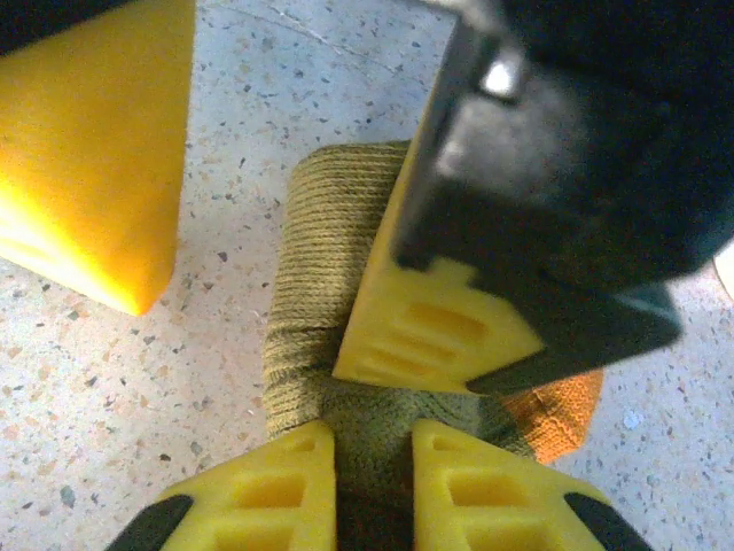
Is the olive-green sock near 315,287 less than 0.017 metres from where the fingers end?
No
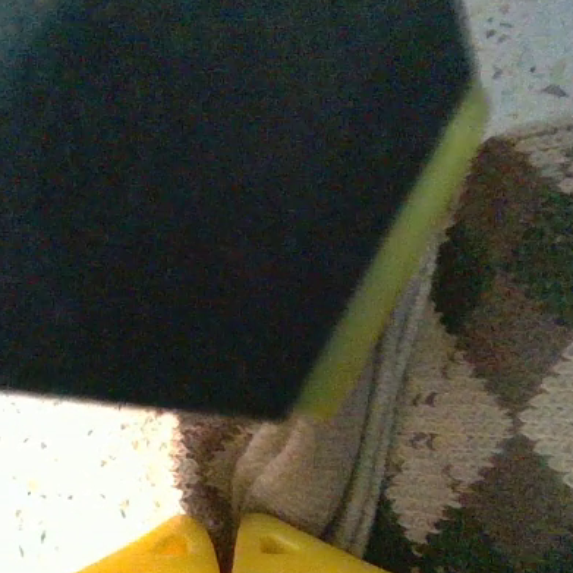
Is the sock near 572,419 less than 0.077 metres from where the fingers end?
Yes
